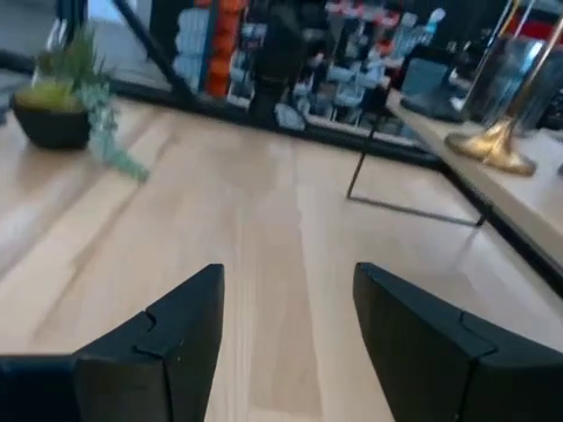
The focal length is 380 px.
greater camera distance (the point at (298,35), the point at (43,101))	the point at (298,35)
front-most of the point at (265,170), the point at (124,245)	the point at (124,245)
excess range of the point at (272,182) relative to the point at (507,74)	12cm
depth reading for the point at (39,67)	45cm
estimated 3D distance, the point at (43,101) to the point at (298,35)	32cm
distance from the point at (272,182) to the point at (124,245)	25cm
line length the point at (265,170) to the point at (507,74)	31cm
